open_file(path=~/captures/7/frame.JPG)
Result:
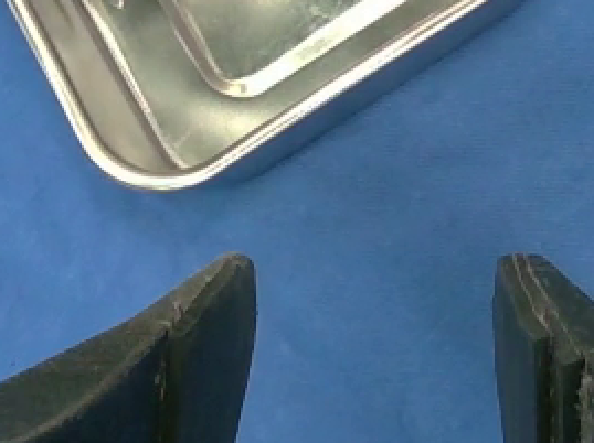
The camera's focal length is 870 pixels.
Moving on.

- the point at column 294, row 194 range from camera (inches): 11.2
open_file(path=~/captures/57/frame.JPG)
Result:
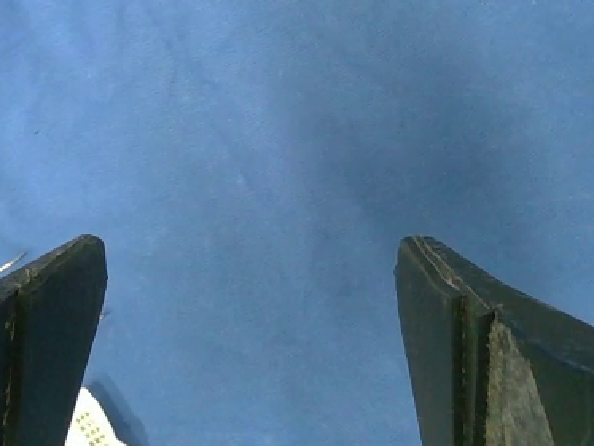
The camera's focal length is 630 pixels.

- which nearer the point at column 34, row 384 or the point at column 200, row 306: point at column 34, row 384
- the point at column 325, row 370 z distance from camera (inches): 9.5
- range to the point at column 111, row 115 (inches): 9.9
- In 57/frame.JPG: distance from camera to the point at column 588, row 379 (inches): 2.5
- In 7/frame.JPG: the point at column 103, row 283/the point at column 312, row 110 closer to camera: point at column 312, row 110
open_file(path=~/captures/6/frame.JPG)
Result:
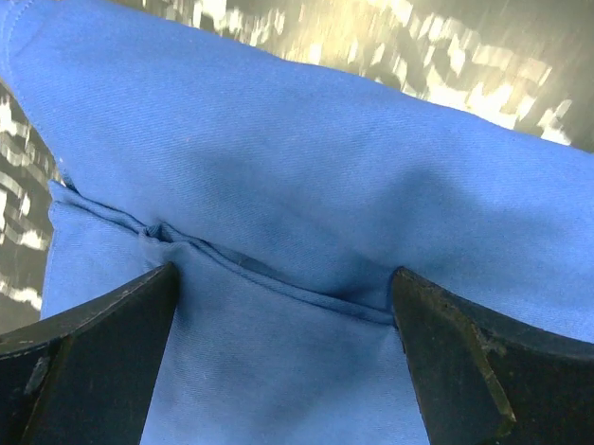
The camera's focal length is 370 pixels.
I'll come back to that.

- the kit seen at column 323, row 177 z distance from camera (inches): 5.1
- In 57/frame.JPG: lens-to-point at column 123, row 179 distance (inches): 10.0
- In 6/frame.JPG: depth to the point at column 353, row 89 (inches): 5.0
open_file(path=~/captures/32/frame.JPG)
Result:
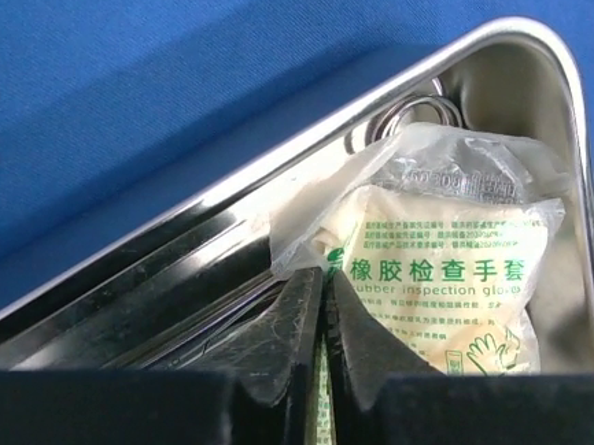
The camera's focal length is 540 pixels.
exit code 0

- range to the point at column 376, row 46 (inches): 5.8
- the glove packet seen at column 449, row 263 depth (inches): 5.4
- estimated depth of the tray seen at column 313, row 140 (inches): 3.9
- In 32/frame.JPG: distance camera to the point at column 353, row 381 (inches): 2.8
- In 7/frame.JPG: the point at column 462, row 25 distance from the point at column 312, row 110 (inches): 2.0
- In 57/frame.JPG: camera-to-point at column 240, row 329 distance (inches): 9.8
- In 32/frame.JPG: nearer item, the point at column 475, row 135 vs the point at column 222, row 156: point at column 222, row 156
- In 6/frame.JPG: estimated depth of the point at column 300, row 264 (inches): 5.6
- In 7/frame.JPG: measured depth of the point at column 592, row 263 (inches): 10.0
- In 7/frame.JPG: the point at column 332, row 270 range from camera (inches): 10.9
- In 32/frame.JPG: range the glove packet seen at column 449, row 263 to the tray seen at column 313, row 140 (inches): 2.3
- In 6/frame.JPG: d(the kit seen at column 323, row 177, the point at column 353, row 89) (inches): 1.2
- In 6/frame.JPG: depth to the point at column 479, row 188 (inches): 5.0
